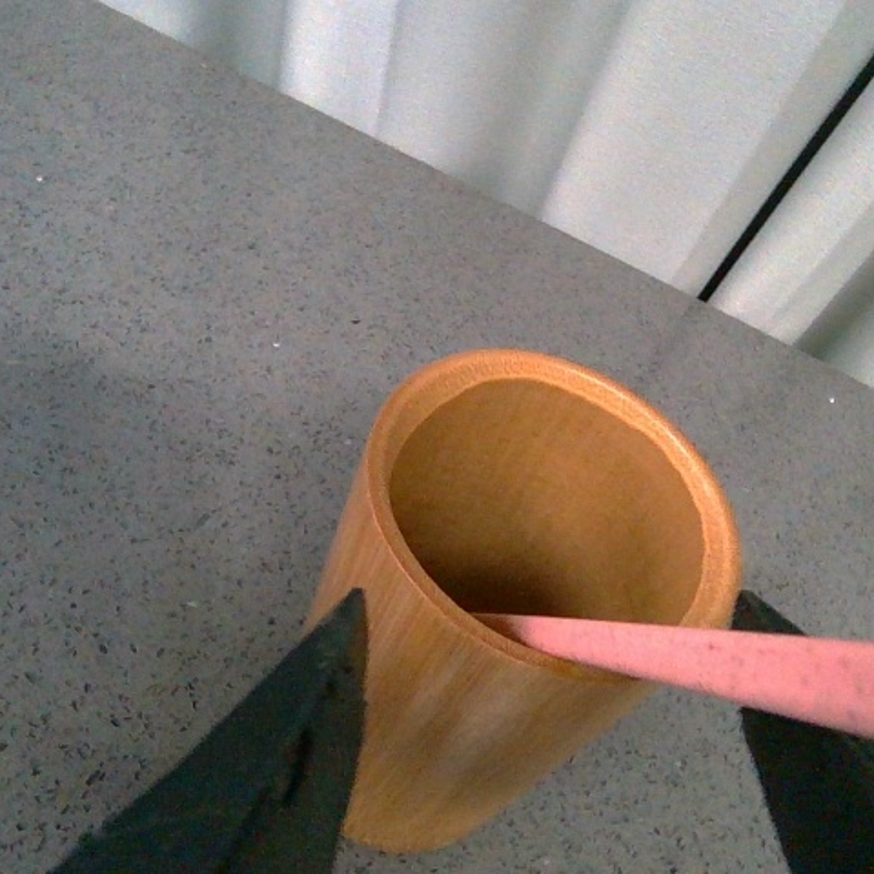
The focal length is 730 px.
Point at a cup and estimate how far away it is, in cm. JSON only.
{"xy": [519, 487], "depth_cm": 18.9}
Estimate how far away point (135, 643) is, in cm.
22.2
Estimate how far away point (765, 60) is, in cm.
37.7
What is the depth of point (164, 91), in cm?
43.3
